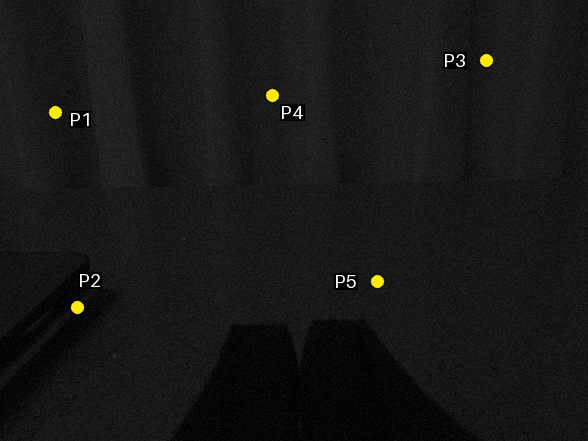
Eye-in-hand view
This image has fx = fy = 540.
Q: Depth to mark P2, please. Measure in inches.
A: Approx. 14.0 inches.
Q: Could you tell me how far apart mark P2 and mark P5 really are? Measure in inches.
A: Approx. 8.7 inches.
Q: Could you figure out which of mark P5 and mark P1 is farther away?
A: Mark P1.
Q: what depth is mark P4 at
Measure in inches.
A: Approx. 28.5 inches.
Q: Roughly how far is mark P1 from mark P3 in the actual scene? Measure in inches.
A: Approx. 22.6 inches.
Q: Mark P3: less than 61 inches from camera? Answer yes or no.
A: Yes.
